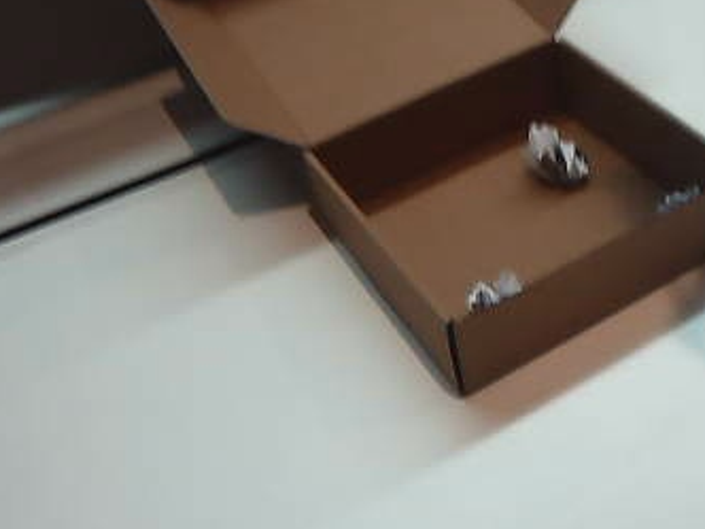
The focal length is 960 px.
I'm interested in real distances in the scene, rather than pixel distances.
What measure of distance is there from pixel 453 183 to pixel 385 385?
0.561 feet

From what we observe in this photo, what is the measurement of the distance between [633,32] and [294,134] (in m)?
0.31

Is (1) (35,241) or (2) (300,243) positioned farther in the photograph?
(1) (35,241)

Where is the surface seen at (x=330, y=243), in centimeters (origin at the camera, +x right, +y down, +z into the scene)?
(-1.5, -1.4, 64.7)

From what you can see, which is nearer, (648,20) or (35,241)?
(35,241)

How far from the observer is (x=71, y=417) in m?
0.59

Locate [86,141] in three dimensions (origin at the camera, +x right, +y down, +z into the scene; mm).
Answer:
(-207, -97, 776)

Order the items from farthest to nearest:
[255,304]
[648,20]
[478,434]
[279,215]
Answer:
[648,20] → [279,215] → [255,304] → [478,434]

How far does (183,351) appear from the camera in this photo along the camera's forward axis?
0.60m

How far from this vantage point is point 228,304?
2.050ft

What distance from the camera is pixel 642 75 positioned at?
0.71 meters

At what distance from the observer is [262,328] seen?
606 mm

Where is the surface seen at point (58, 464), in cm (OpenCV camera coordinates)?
(-16.2, 11.0, 56.5)

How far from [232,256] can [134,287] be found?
2.57 inches

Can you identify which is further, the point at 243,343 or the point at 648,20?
the point at 648,20

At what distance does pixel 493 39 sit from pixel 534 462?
31.0 cm

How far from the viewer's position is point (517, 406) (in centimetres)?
52.9

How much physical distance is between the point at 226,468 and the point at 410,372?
11.4 cm

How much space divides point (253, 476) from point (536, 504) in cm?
15.2

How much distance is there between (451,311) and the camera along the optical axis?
58.3 centimetres

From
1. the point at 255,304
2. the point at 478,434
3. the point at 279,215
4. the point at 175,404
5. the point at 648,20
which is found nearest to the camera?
the point at 478,434

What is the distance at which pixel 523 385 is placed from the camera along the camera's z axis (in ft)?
1.77

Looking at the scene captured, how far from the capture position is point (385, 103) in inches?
25.26
